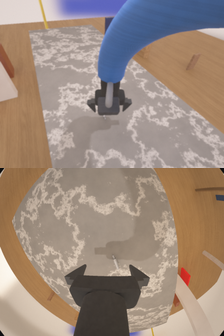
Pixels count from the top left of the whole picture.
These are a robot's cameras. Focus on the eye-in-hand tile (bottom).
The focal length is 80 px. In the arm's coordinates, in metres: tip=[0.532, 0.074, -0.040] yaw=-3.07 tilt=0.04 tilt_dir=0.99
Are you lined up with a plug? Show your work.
Plug: at (115, 262)
Spot straight below the gripper: (109, 253)
Offset right in the image ≈ 0.018 m
Offset up in the image ≈ -0.024 m
Image right, in the arm's axes = (cos(yaw), sin(yaw)) = (cos(-3.07), sin(-3.07)) = (-0.997, -0.072)
Image up, in the arm's axes = (-sin(yaw), cos(yaw)) = (0.072, -0.997)
Move = offset right × image right + offset up × image up = 0.018 × (-0.997, -0.072) + (-0.024) × (0.072, -0.997) = (-0.020, 0.023) m
New position = tip + move = (0.532, 0.074) + (-0.020, 0.023) = (0.512, 0.097) m
Length of the move = √((-0.020)² + 0.023²) = 0.030 m
Lined up (within 0.02 m)? 0.030 ≥ 0.02, so no
